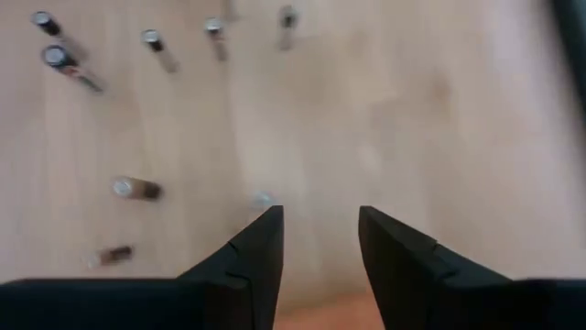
Is the point at (368, 67) in excess of 50 centimetres from the lens? (Y/N)
Answer:
N
camera to the point at (85, 239) distance pls
Answer:
About 20.0 centimetres from the camera.
Range to the point at (382, 142)?
Answer:
Roughly 22.8 centimetres from the viewpoint.
What's the z-distance of the point at (284, 25) from the camera?
Answer:
20.1 centimetres from the camera.
Tell me how far into the scene the point at (390, 160) sits, measured from the camera.
Answer:
It's about 22.7 centimetres away.
Compute the norm of the vector from the point at (93, 114) to the point at (368, 67).
Answer:
Best guess: 21.0 centimetres.
What distance separates the point at (293, 185) from the point at (85, 239)?
Answer:
That's roughly 14.7 centimetres.
